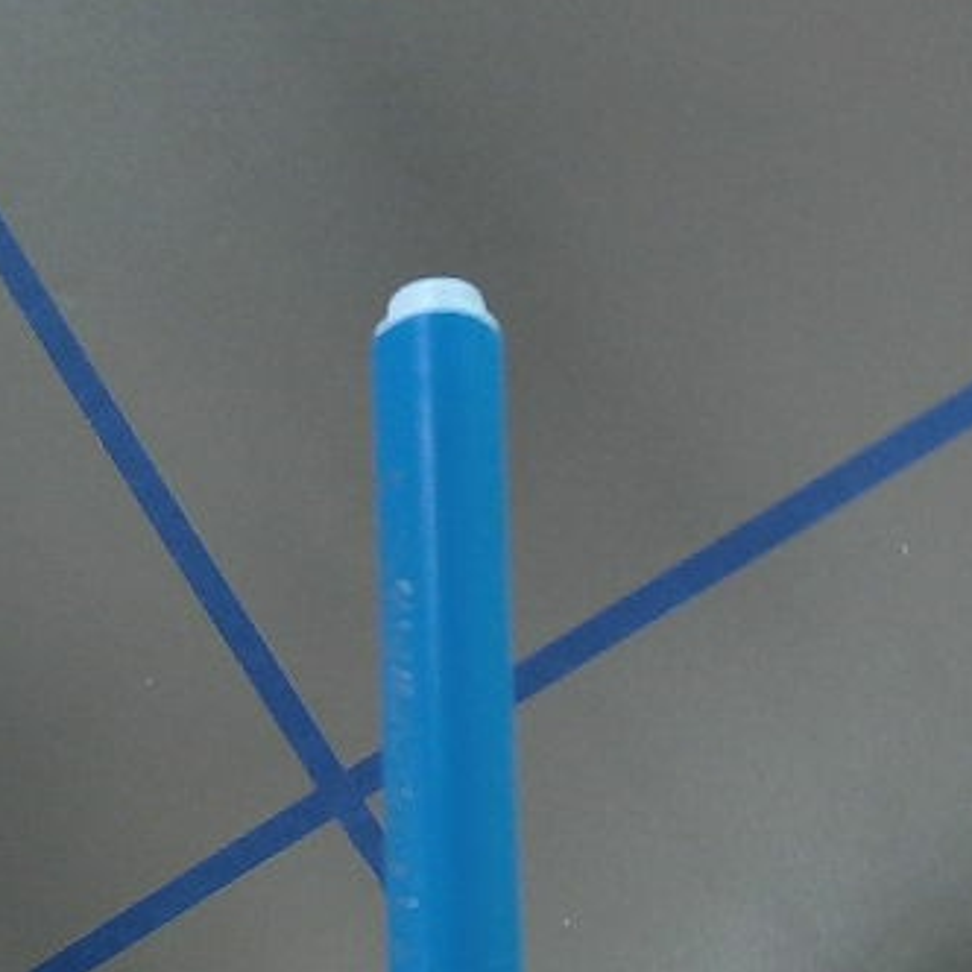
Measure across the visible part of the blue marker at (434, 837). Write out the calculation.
Physical size ≈ 1.4 cm
Opposite edges: (389, 839), (514, 836)
Size in the image = sqrt((514 - 389)^2 + (839 - 836)^2) = 125 px
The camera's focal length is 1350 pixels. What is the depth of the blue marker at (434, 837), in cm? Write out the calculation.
Depth = focal length * physical size / size in the image = 1350 * 1.4 / 125 = 15.1 cm
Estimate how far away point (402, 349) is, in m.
0.15
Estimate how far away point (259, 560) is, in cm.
39.8
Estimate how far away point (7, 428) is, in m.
0.41
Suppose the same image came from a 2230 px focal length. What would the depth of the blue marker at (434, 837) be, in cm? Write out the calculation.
Depth = focal length * physical size / size in the image = 2230 * 1.4 / 125 = 25.0 cm
